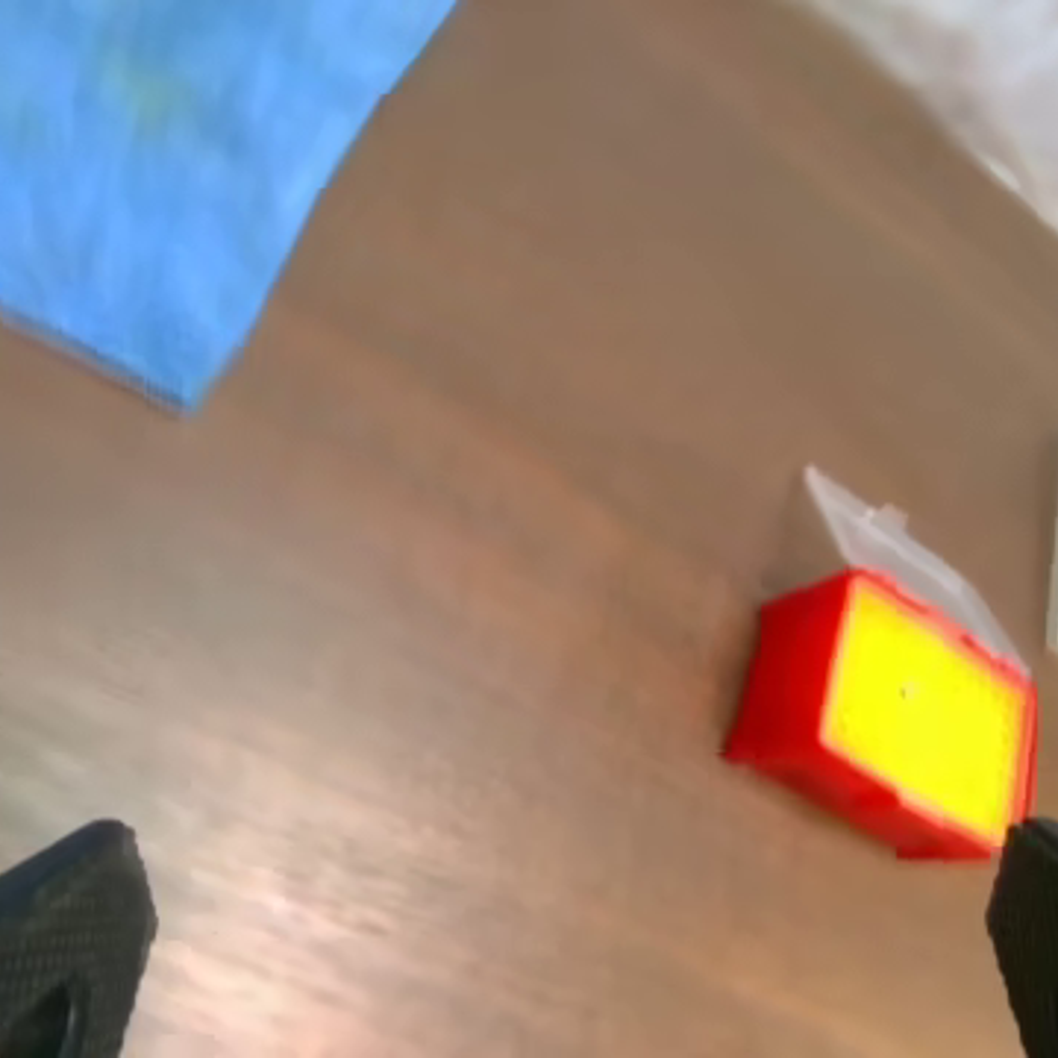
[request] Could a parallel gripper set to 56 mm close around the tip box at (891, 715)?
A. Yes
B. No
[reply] B
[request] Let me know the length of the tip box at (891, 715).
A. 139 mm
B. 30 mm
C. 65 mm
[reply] A
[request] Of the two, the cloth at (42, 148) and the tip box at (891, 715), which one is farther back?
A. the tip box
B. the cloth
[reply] A
